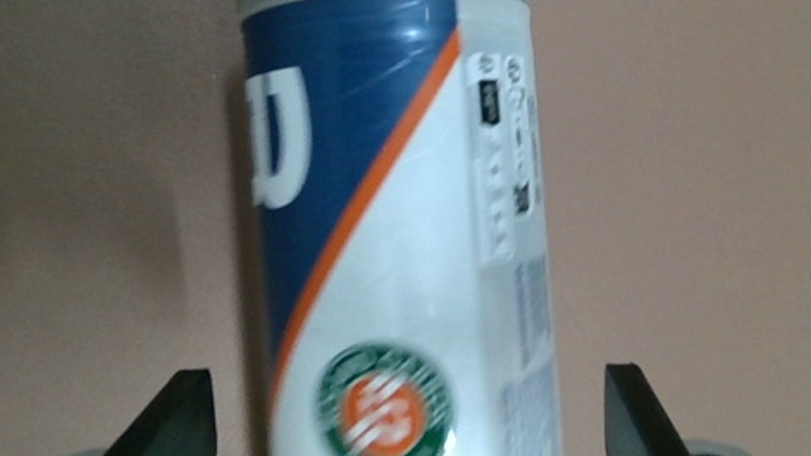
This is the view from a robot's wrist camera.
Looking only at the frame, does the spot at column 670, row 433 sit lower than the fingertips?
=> yes
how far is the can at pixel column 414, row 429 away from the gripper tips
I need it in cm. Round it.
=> 2 centimetres
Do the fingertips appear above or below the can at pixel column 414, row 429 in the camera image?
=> above
